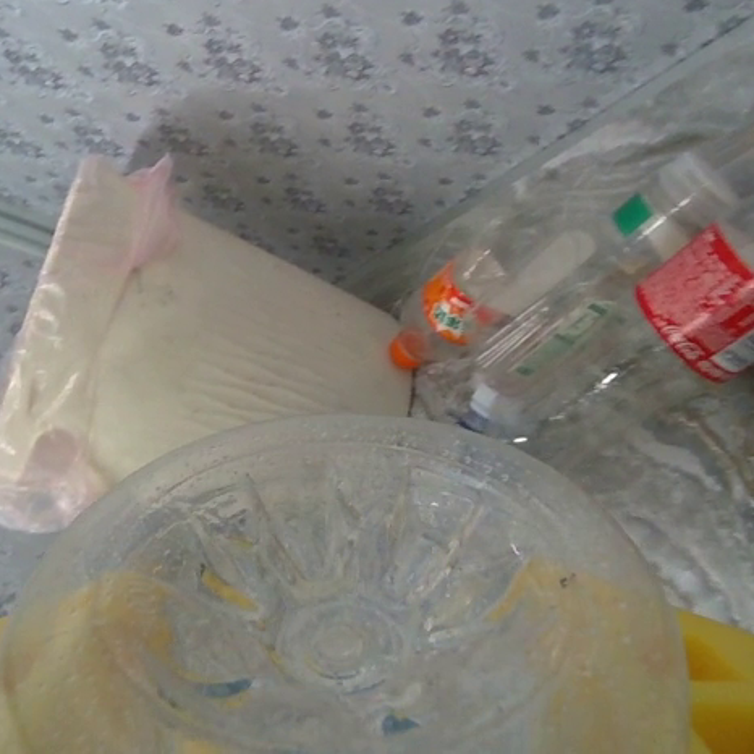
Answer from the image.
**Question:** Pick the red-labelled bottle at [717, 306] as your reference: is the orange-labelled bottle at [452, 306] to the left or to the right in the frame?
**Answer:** left

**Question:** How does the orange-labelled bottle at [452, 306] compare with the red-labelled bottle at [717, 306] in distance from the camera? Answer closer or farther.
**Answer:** farther

